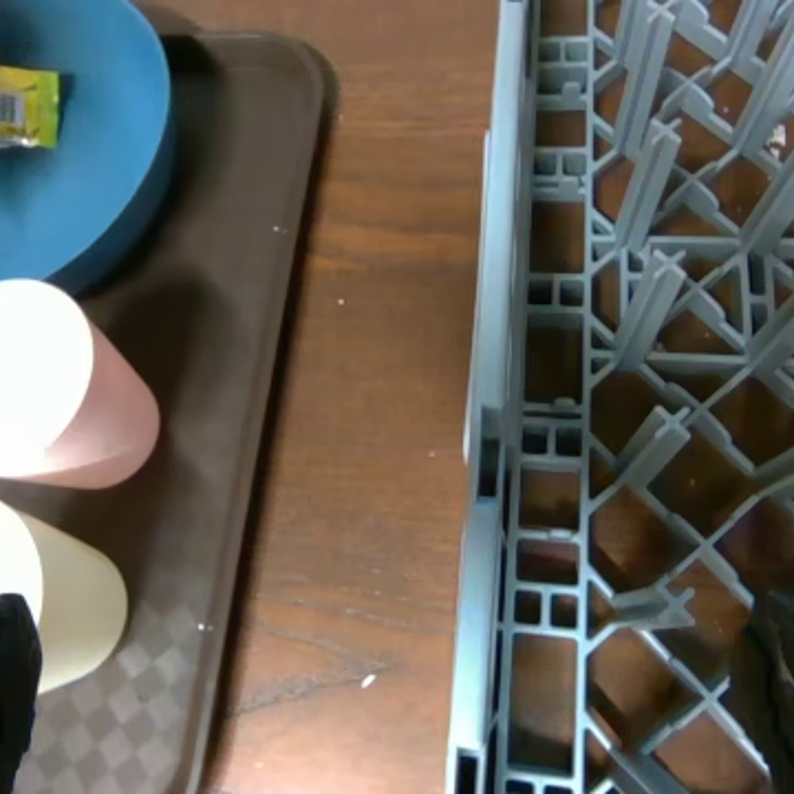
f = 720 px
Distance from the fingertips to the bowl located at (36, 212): 36.9 centimetres.
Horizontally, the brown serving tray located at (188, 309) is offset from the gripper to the left.
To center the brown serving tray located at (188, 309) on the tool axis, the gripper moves 9.4 centimetres to the left and 3.9 centimetres down.
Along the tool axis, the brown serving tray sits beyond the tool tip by 26.8 centimetres.
